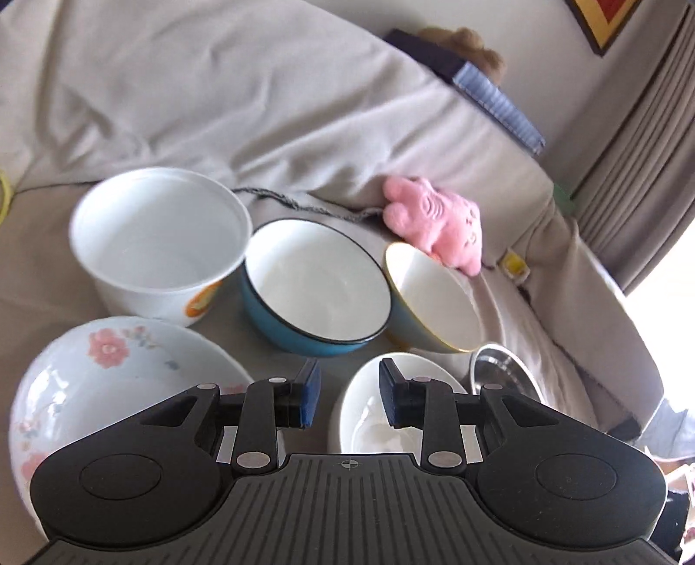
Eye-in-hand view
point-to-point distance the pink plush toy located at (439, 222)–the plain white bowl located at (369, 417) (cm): 36.3
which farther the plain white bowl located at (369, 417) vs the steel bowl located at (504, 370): steel bowl
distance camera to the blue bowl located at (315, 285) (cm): 33.3
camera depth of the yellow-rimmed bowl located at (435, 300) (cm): 41.4
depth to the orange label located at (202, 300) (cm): 22.2
